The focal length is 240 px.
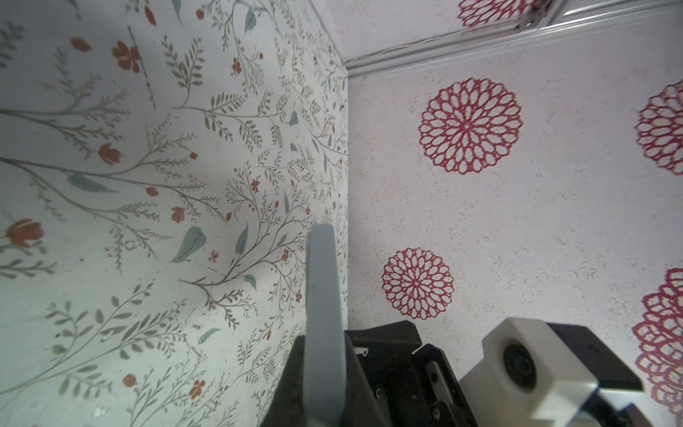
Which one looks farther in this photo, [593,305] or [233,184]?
[593,305]

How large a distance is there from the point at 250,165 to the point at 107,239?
0.468ft

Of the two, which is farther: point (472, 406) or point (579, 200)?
point (579, 200)

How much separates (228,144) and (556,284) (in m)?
0.67

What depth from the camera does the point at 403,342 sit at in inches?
7.04

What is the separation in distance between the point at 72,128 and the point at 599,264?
782 millimetres

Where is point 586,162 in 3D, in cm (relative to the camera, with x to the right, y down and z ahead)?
(53.3, -9.2, 48.0)

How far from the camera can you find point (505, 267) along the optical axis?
53.6cm

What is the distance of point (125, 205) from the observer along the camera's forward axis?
0.15 meters

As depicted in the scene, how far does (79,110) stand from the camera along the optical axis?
0.13 m

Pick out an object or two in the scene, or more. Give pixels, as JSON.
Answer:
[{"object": "grey-blue strip", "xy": [321, 277]}]

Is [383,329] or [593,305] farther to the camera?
[593,305]

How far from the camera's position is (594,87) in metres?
0.47

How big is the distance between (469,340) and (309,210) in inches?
19.67

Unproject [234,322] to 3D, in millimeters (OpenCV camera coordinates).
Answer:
(-86, 104, 240)

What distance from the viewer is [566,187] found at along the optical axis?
1.617 ft

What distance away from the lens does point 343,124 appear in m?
0.56

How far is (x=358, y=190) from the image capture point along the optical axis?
670 mm
